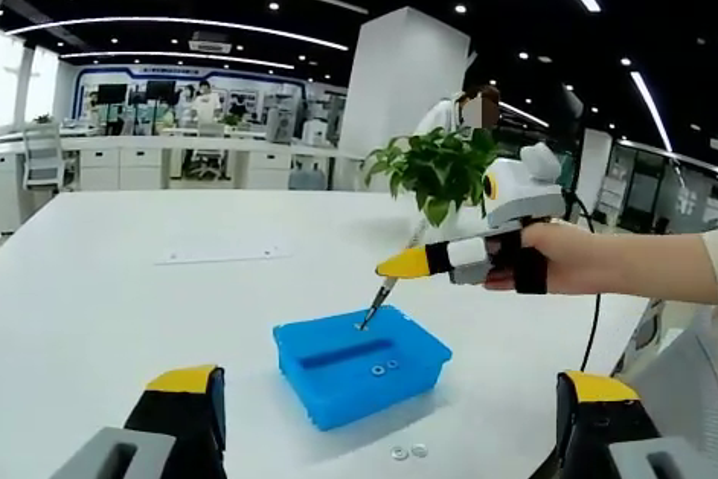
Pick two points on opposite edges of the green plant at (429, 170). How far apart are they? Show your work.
Physical span ≈ 23.9 cm
Opposite edges: (428, 220), (431, 131)
Span in the image = √((431 − 428)² + (220 − 131)²) = 89 px
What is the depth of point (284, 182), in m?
2.739
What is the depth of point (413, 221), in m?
1.072
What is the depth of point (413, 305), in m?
0.534
